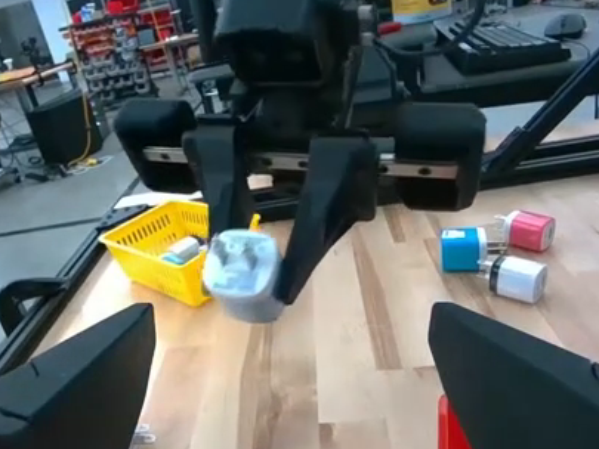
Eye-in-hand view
- Depth to pixel 435,207, please. Measure in millimeters. No need to be exact.
- 257 mm.
- Please estimate how far pixel 435,207 lies from pixel 508,424. Measure in millimeters. No need to be exact.
- 183 mm.
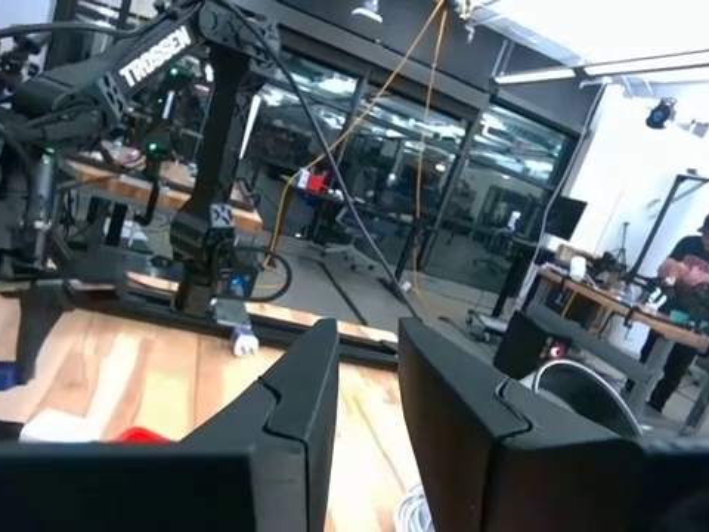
- Depth to pixel 90,167, please. Measure in millimeters. No need to be exact.
- 1511 mm.
- Please estimate how far pixel 52,370 lies from pixel 491,80. Measure in millimeters. No need to be exact.
- 4903 mm.
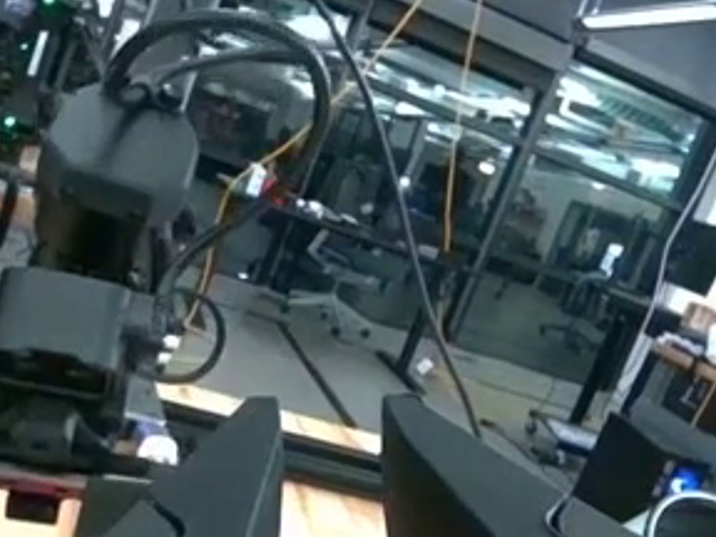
- Depth to pixel 699,446, please. Measure in millimeters. No need to be exact.
- 3426 mm.
- Please estimate how far pixel 565,212 lies from pixel 505,510. Measure in millimeters. No need to be exact.
- 5076 mm.
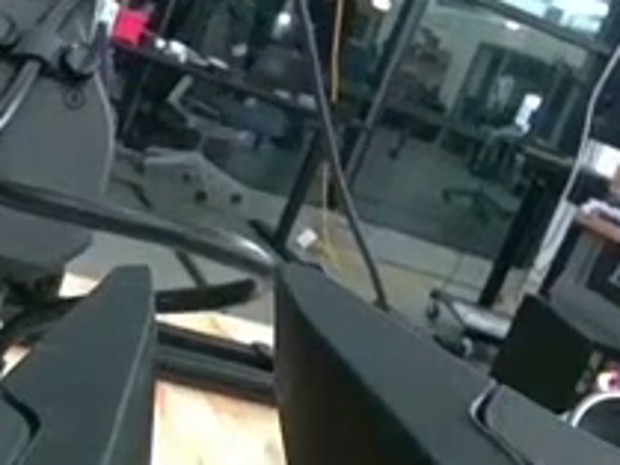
- Depth to pixel 28,368, please. Measure in millimeters. No need to be exact.
- 78 mm.
- Please estimate how far pixel 482,54 lies from pixel 351,37. Measure in millimeters. No need to be exact.
- 674 mm.
